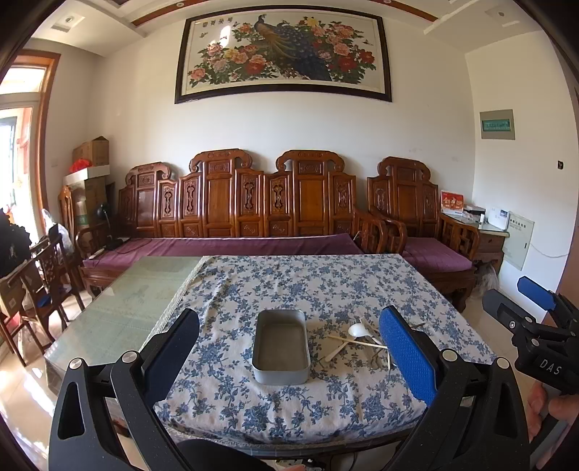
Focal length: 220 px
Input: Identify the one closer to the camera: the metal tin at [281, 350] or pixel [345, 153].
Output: The metal tin at [281, 350].
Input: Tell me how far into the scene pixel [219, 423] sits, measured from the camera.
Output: 1.0 feet.
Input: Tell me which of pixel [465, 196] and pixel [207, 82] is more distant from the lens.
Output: Pixel [465, 196].
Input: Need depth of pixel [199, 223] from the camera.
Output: 5.5 feet.
